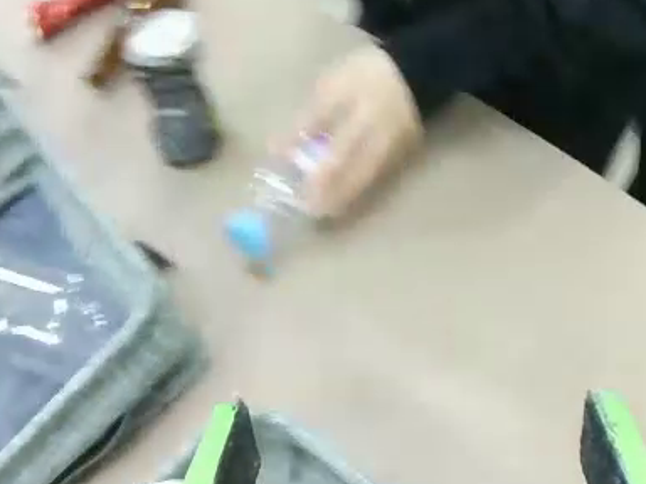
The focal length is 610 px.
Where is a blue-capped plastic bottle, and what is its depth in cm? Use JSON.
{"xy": [263, 227], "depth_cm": 44.7}
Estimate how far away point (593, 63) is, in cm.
47.8
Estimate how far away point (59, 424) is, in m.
0.310
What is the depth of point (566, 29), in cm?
45.3
